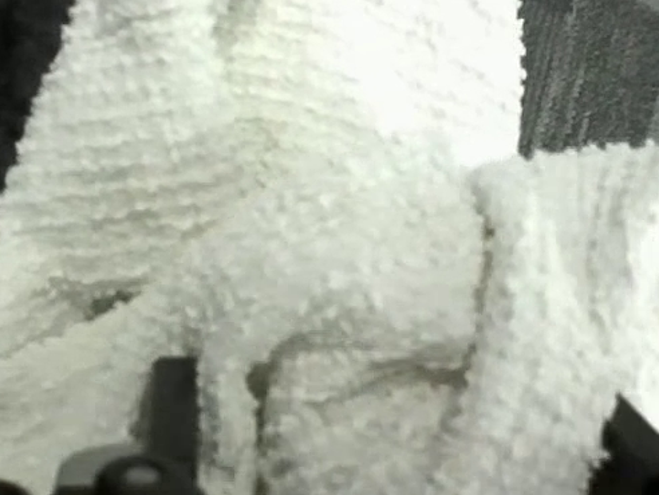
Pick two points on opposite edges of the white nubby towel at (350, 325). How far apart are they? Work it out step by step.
Actual span ≈ 10.8 cm
Opposite edges: (8, 175), (599, 435)
Apparent span = √((599 − 8)² + (435 − 175)²) = 646 px
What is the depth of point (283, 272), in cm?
15.6
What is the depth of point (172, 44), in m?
0.17
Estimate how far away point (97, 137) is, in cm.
17.2
